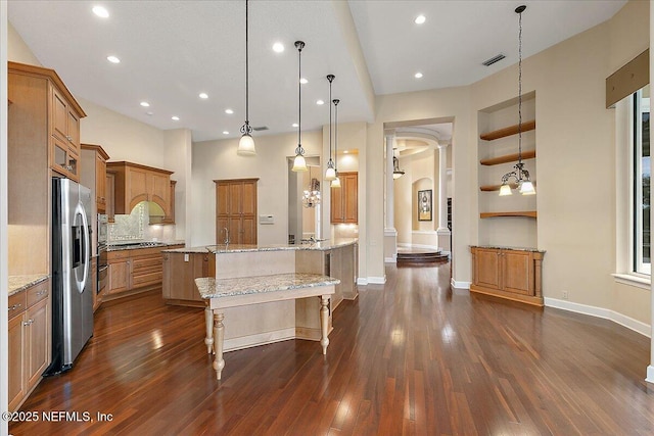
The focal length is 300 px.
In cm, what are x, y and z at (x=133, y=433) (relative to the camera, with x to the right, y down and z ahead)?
(-124, 138, 190)

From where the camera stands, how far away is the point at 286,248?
3.50 m

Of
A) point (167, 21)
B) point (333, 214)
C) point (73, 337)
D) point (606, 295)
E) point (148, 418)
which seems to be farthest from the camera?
point (333, 214)

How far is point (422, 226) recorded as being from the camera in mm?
12992

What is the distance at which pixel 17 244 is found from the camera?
8.23 feet

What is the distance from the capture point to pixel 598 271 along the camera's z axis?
13.9 feet

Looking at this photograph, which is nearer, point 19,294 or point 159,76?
point 19,294

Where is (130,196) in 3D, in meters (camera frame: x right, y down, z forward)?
(-3.91, -0.43, 5.87)

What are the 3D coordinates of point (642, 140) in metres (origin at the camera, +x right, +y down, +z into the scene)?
(4.18, -1.03, 3.92)

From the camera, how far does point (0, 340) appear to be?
1527 millimetres

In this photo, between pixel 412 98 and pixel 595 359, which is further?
pixel 412 98

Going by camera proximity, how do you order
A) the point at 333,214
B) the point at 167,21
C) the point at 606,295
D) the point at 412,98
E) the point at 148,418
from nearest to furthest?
the point at 148,418 → the point at 167,21 → the point at 606,295 → the point at 412,98 → the point at 333,214

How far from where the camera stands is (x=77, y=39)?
11.9ft

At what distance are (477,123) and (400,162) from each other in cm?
823

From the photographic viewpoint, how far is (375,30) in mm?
4289

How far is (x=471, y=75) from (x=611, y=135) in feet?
8.20

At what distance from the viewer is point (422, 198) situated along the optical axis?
13070 mm

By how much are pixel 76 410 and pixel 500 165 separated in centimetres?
682

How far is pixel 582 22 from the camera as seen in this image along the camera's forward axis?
4191mm

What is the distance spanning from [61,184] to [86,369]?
1.72m

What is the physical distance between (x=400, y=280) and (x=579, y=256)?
3.35 metres

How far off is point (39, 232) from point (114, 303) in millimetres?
3006

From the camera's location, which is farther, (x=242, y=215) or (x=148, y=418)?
(x=242, y=215)
